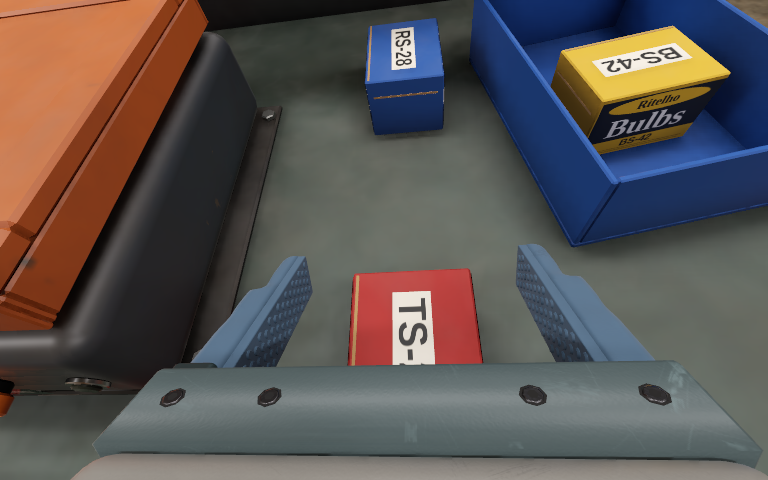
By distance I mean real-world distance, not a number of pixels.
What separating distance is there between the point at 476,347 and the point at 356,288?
0.068 metres

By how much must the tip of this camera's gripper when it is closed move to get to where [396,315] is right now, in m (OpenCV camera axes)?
(-0.006, 0.025, 0.018)

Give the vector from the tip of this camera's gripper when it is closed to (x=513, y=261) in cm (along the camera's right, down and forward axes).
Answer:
(8.0, 0.2, 8.7)

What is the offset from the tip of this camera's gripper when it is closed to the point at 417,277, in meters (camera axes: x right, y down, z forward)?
(0.006, 0.007, 0.028)

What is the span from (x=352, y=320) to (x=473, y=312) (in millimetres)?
62

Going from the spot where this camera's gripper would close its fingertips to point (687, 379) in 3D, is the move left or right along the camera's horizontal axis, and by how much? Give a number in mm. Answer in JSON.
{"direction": "right", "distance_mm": 44}

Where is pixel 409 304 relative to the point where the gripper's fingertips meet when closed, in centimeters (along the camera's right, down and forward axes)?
(0.1, 2.0, 2.0)

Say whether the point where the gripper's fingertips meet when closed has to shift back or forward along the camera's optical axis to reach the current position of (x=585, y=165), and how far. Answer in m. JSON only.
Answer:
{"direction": "forward", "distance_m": 0.049}

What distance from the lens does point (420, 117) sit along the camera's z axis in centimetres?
31.6

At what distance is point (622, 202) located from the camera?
209 millimetres

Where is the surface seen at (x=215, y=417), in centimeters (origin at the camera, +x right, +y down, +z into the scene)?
(-3.2, 3.4, 6.7)

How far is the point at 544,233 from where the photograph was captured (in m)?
0.259

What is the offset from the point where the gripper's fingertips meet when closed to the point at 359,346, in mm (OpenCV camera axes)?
(-24, 39, 12)

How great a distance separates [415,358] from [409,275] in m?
0.044

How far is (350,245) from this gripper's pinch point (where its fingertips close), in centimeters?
11.8

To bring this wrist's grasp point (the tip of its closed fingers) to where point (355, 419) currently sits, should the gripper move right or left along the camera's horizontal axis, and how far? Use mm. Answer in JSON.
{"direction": "left", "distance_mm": 17}

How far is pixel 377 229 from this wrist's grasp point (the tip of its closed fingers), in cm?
11.9

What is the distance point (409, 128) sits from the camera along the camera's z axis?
1.072 feet

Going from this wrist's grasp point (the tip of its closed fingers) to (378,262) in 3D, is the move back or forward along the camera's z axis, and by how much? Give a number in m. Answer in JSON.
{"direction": "forward", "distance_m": 0.100}

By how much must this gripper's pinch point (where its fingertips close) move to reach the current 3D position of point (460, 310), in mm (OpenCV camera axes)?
(27, 22, 16)
